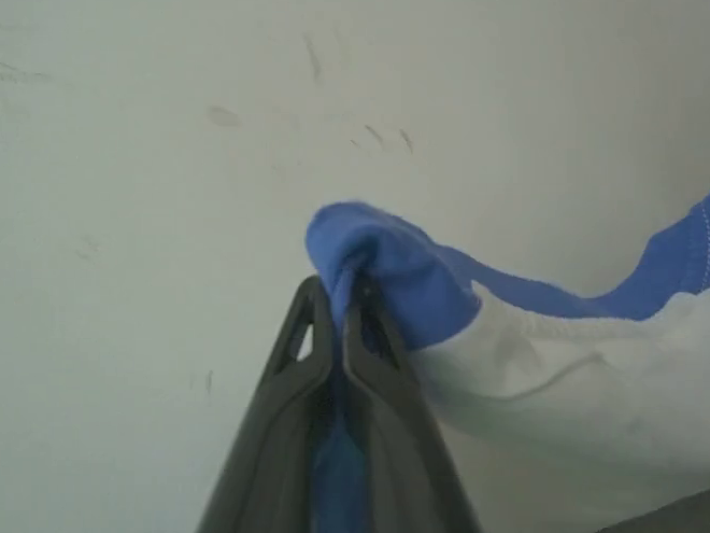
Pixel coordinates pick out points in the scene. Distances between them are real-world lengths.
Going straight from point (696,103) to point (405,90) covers 23 cm.
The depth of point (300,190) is 28 cm.
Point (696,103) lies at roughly 36 cm from the camera.
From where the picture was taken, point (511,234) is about 34 cm away.
